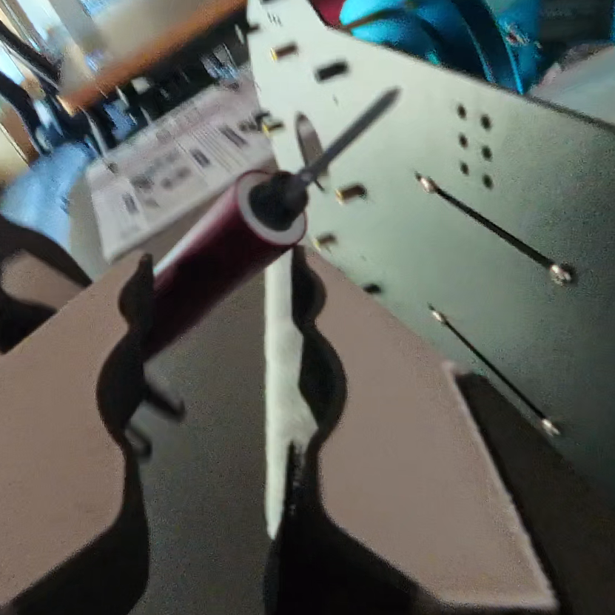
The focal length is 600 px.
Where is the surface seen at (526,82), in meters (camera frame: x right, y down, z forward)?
(0.116, -0.124, 0.351)

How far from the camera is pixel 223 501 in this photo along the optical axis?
25.9cm

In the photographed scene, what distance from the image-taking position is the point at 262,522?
24.3cm

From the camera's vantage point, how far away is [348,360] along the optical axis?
99 mm

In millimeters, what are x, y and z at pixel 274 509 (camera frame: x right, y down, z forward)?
(-16, 83, 244)

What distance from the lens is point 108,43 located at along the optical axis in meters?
1.40

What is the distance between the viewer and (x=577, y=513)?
0.252ft

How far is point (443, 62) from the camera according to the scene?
0.27 metres

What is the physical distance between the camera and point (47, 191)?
390.4cm

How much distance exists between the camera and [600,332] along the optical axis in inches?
5.65

